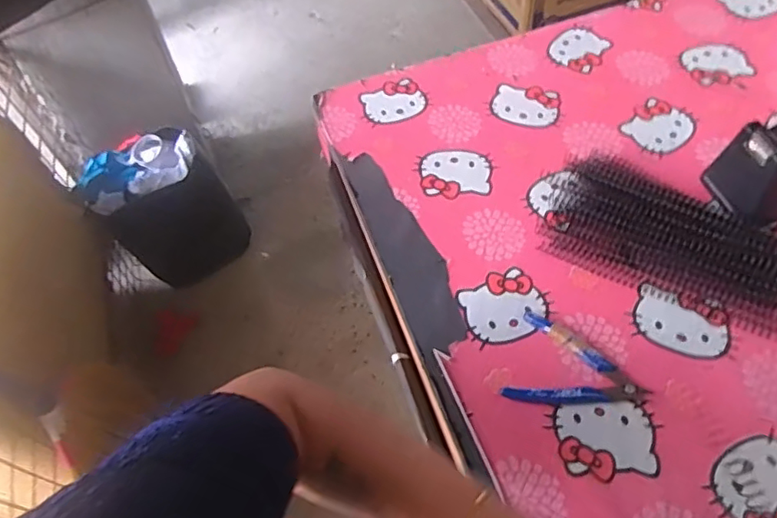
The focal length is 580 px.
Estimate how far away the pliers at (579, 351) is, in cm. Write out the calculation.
Edge pixels: (525, 311), (642, 403)
Real size across the line of sight ≈ 13.0 cm
Apparent size = √((642 − 525)² + (403 − 311)²) = 149 px
Depth = focal length × real size ÷ apparent size = 580 × 13.0 ÷ 149 = 50.6 cm
